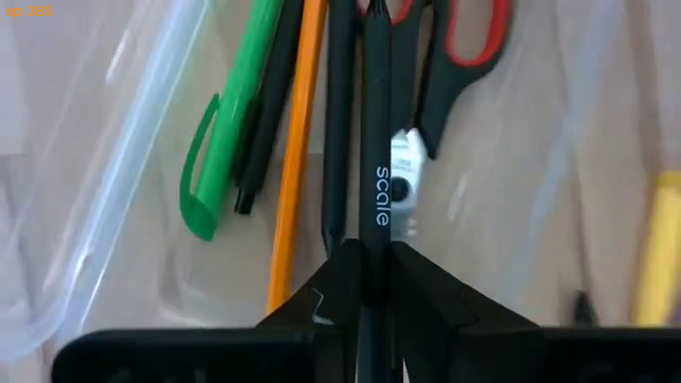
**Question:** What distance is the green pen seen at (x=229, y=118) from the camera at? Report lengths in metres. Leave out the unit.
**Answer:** 0.129

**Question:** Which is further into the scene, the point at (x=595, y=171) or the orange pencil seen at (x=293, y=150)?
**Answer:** point at (x=595, y=171)

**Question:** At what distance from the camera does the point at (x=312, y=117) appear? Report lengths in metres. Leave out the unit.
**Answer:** 0.142

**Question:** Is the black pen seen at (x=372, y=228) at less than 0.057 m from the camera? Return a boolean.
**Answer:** false

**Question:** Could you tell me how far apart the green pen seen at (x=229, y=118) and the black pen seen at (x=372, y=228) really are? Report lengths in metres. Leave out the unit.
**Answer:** 0.070

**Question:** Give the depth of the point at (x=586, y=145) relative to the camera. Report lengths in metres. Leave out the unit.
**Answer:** 0.158

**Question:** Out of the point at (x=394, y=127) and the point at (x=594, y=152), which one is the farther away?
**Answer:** point at (x=594, y=152)

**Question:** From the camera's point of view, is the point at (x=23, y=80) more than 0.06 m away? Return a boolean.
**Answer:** true

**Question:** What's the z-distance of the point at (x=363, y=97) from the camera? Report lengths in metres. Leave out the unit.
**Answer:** 0.111

